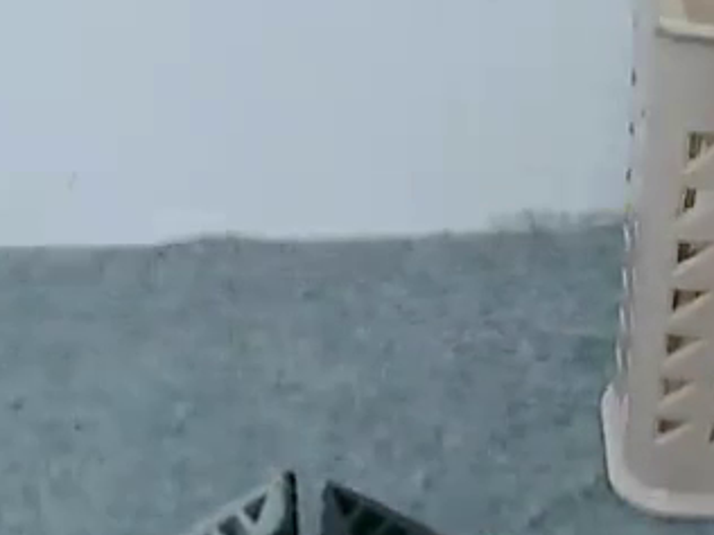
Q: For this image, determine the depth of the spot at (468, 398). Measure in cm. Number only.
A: 35.3
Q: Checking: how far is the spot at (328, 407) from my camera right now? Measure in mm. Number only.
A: 354
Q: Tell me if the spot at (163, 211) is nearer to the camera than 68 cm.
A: Yes
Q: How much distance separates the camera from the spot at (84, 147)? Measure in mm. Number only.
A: 486
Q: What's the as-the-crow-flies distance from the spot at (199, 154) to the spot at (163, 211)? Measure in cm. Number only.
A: 3.6
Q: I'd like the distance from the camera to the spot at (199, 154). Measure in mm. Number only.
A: 484
